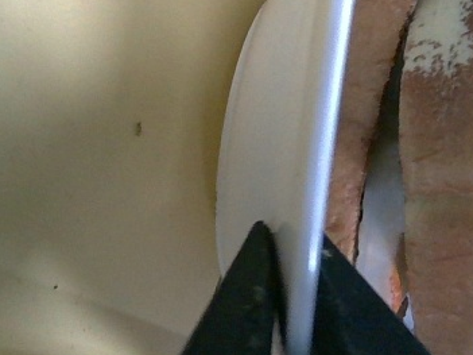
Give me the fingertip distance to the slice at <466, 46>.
0.050 meters
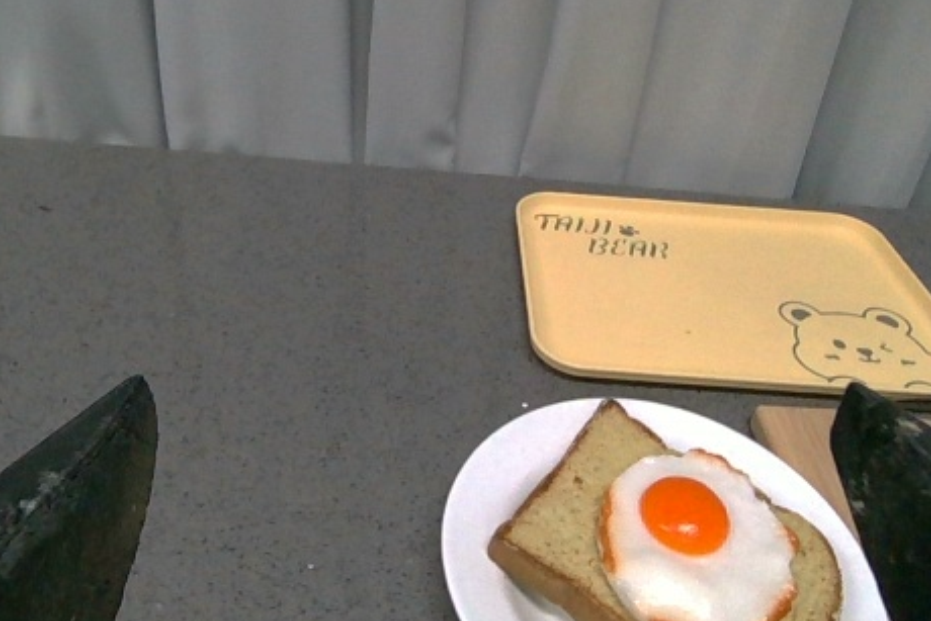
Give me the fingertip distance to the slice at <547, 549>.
0.272 meters
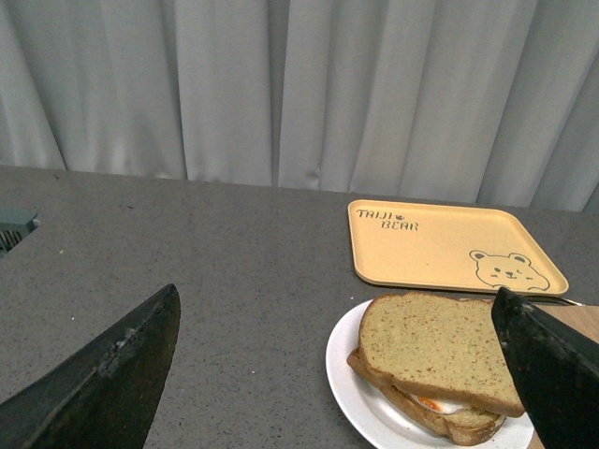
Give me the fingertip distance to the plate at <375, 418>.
0.283 meters
